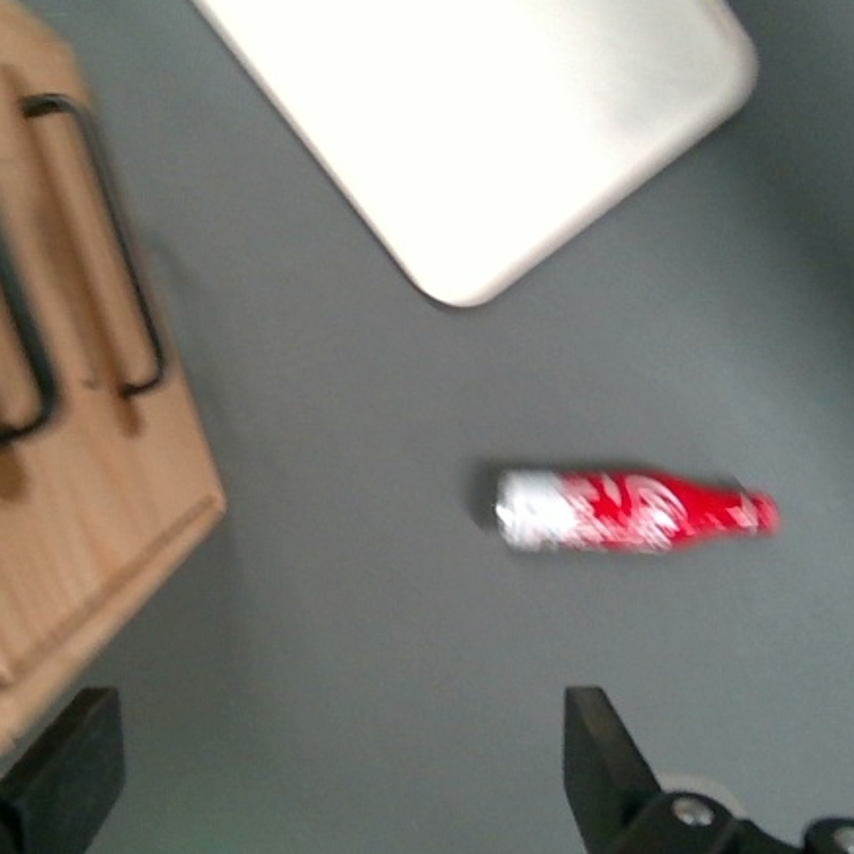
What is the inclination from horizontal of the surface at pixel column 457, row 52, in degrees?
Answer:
1 degree
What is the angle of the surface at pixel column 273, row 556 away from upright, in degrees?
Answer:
90 degrees
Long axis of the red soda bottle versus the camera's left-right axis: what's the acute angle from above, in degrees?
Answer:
0 degrees
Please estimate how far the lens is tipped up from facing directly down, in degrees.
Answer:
9 degrees
